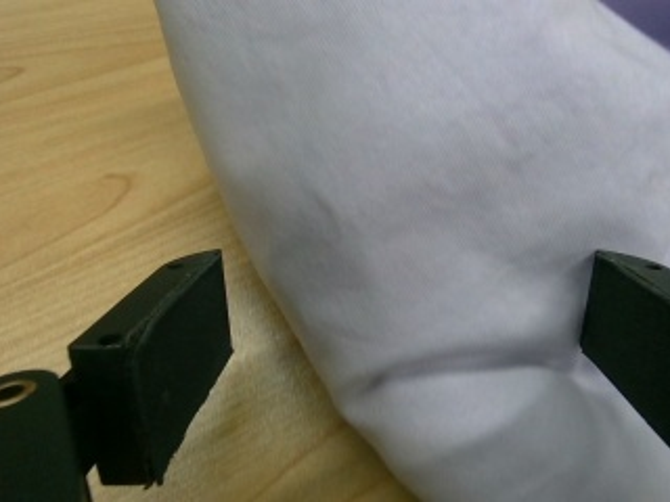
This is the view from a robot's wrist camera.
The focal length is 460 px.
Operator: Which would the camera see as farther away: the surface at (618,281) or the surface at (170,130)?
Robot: The surface at (170,130)
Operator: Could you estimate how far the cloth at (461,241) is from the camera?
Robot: About 0.085 m
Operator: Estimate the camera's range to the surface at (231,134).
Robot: About 0.089 m
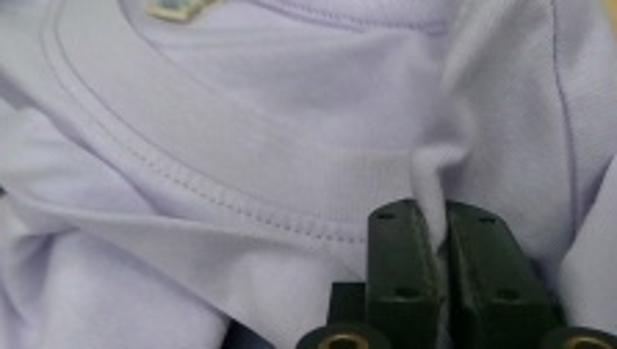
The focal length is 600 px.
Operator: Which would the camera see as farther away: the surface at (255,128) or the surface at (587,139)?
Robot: The surface at (255,128)
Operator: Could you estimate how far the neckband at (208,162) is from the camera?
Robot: About 0.129 m
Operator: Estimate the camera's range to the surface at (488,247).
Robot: About 0.084 m
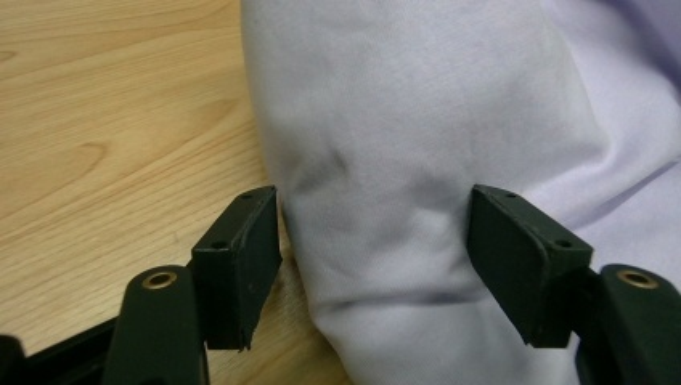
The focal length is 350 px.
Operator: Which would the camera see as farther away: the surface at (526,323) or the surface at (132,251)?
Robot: The surface at (132,251)
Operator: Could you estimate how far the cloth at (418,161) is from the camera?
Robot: About 0.088 m
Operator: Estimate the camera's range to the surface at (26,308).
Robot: About 0.097 m
